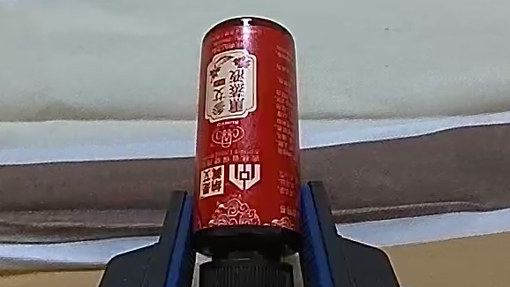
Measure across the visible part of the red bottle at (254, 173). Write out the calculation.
Physical span: about 2.1 cm
Endpoints: (196, 174), (298, 173)
Span in the image = sqrt((298 - 196)^2 + (174 - 173)^2) = 102 px
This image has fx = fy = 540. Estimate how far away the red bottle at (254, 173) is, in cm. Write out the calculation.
Depth = focal length * physical span / span in the image = 540 * 2.1 / 102 = 11.1 cm
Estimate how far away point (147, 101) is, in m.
0.175
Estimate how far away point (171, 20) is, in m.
0.201
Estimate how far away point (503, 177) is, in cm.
15.2
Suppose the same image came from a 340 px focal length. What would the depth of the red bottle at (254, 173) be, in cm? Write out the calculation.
Depth = focal length * physical span / span in the image = 340 * 2.1 / 102 = 7.0 cm
